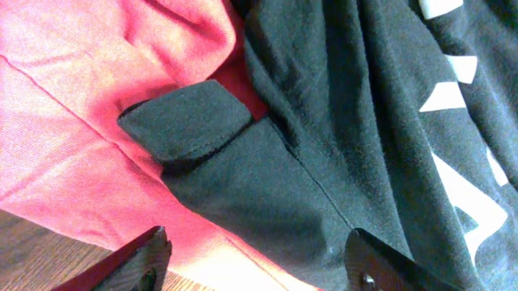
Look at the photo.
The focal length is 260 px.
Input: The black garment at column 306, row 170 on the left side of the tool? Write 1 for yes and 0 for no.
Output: 0
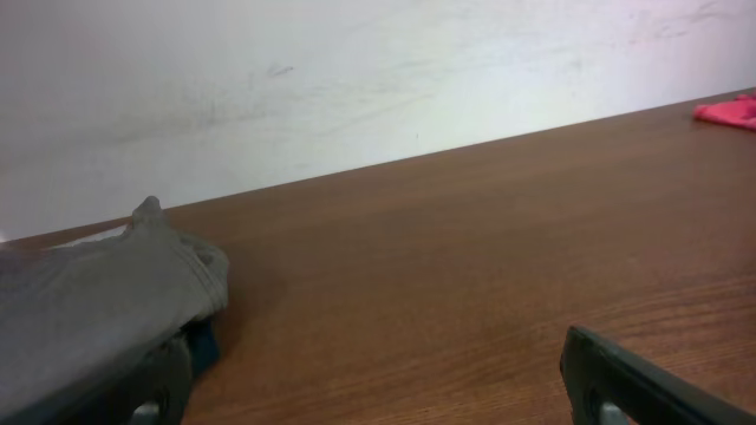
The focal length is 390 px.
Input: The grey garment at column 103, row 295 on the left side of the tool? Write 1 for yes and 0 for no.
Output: 1
